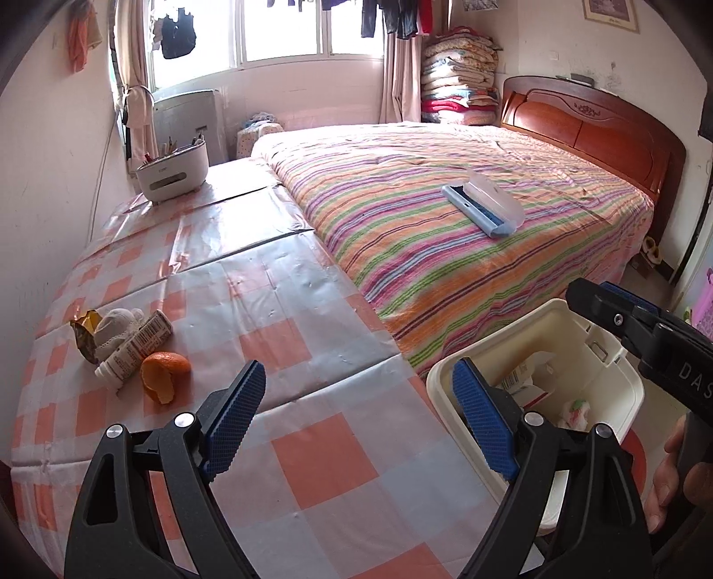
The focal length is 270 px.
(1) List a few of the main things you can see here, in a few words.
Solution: Table, orange peel, striped bed, bin, folded bedding, windows
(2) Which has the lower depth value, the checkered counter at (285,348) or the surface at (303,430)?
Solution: That's the surface at (303,430).
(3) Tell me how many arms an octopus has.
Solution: An octopus has eight arms.
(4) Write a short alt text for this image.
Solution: Gripper over a table in a bedroom
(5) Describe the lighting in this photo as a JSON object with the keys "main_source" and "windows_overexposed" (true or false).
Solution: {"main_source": "daylight from the windows", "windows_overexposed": true}
